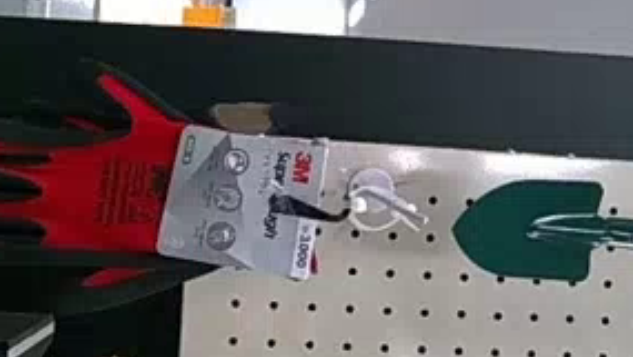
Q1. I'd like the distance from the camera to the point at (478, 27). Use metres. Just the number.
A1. 2.83

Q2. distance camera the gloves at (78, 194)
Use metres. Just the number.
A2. 0.26

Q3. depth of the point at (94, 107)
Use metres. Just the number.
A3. 0.29

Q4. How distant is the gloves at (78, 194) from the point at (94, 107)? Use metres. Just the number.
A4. 0.06

